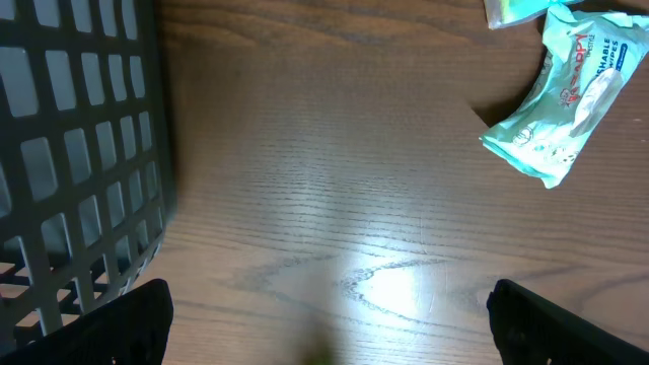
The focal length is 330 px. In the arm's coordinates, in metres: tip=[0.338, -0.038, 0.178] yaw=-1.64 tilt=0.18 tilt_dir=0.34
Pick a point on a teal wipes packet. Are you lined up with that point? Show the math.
Teal wipes packet: at (595, 42)
Spot straight below the gripper: (342, 158)
Error right in the picture ≈ 0.152 m
Error up in the picture ≈ 0.086 m
Picture right, in the arm's axes = (cos(yaw), sin(yaw)) = (cos(-1.64), sin(-1.64)) = (-0.069, -0.998)
Picture up, in the arm's axes = (-sin(yaw), cos(yaw)) = (0.998, -0.069)
Move = error right × picture right + error up × picture up = 0.152 × (-0.069, -0.998) + 0.086 × (0.998, -0.069) = (0.075, -0.158) m
Target = tip + move = (0.338, -0.038) + (0.075, -0.158) = (0.413, -0.196) m
Distance to move = √(0.075² + (-0.158)²) = 0.175 m
Lined up (within 0.02 m)? 0.175 ≥ 0.02, so no
